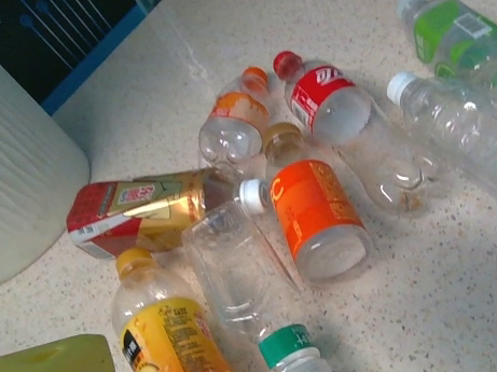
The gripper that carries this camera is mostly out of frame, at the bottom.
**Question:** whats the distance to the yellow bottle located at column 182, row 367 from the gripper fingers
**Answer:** 8.1 in.

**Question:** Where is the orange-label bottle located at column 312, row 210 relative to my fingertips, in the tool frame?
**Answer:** 0.1 in to the left / 2.7 in down / 7.8 in forward.

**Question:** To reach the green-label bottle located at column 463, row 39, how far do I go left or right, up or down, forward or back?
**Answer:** 5.0 in to the right / 1.4 in up / 12.5 in forward.

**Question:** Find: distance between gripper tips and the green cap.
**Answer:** 7.2 in.

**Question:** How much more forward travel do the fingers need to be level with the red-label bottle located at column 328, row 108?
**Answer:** 11.6 in.

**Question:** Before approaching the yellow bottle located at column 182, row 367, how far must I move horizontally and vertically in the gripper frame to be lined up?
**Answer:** 3.3 in to the left / 5.6 in down.

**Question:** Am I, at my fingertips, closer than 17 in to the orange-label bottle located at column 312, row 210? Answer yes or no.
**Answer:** Yes.

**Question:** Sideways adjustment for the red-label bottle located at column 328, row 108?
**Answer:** 0.4 in to the right.

